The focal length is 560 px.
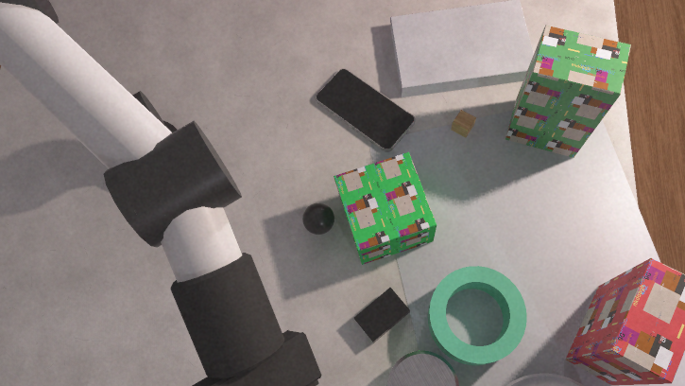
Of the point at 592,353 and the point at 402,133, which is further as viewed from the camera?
the point at 402,133

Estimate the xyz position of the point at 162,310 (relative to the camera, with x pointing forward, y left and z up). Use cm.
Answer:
(74.5, 23.8, -15.6)

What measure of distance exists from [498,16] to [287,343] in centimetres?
59.7

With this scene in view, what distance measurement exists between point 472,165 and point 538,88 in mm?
162

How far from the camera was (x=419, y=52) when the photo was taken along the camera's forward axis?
31.78 inches

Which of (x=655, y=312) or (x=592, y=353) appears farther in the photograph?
(x=592, y=353)

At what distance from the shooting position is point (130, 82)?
2.860ft

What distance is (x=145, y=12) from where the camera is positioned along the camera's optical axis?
0.915 metres

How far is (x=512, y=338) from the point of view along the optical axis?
0.642 meters

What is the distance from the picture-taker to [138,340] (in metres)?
0.735

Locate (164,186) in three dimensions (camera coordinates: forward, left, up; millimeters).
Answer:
(399, 125, 4)

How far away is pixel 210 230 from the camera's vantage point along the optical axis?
0.415 m

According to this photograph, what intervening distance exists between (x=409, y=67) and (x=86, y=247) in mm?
520

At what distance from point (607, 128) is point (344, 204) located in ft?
1.297

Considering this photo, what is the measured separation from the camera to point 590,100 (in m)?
0.624

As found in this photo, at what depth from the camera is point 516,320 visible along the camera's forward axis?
25.52 inches
